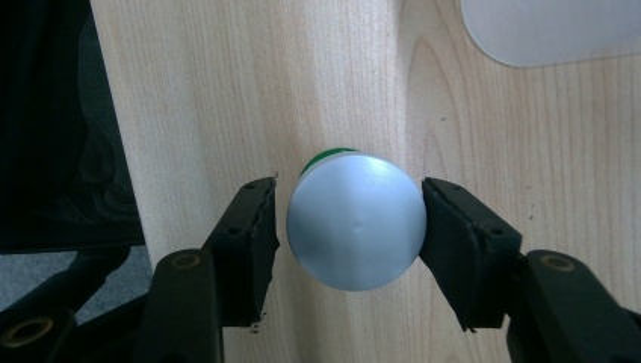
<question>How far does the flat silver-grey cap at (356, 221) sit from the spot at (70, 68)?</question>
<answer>around 216 millimeters</answer>
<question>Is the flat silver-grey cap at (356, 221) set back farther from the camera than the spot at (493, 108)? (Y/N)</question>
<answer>N</answer>
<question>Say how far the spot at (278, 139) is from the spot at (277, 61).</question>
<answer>around 33 millimeters</answer>
